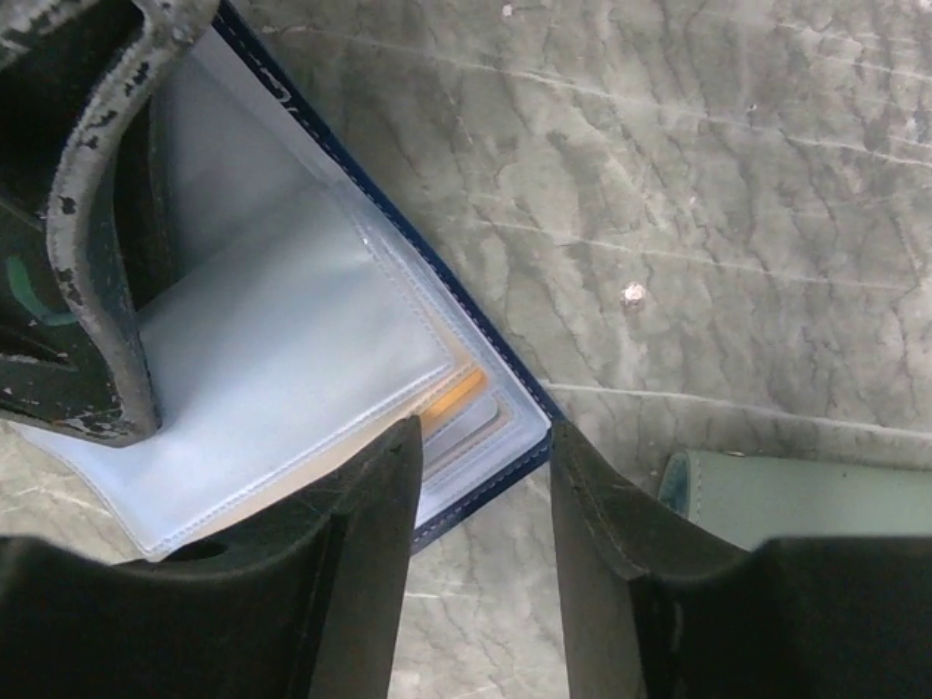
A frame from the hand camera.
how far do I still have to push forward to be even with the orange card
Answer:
0.011 meters
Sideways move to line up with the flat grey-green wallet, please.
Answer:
right 0.099 meters
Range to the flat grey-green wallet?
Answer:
0.176 meters
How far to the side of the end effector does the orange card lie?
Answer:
left 0.006 meters
